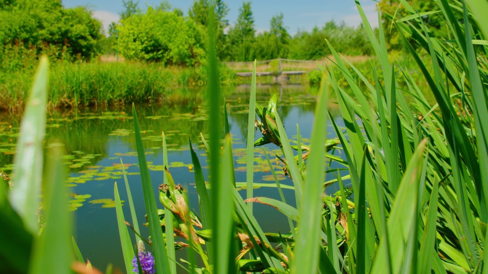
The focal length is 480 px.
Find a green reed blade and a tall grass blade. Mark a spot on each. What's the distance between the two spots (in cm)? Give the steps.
Green reed blade: at (214, 139), depth ≈ 74.5 cm
Tall grass blade: at (31, 152), depth ≈ 74.9 cm
Gap across the image ≈ 28.8 cm
Depth gap = 74.9 − 74.5 = 0.4 cm
Distance = √(gap across the image² + depth gap²) = √(28.8² + 0.4²) = 28.8 cm
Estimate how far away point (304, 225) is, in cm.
74.9
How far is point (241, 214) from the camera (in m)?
0.771
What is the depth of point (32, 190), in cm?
74.8
